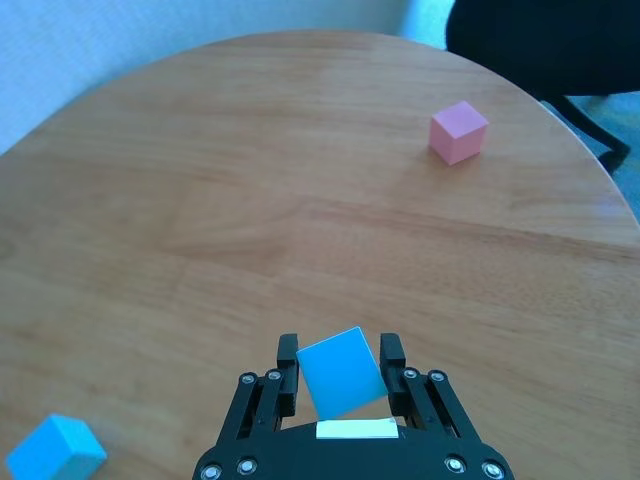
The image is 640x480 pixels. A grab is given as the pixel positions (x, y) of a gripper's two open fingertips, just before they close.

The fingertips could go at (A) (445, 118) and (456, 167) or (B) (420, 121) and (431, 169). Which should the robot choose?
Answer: A

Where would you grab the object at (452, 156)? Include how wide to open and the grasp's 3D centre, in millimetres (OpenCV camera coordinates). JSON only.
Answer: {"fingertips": [[405, 152], [504, 128]], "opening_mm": 82, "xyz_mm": [112, -83, 314]}

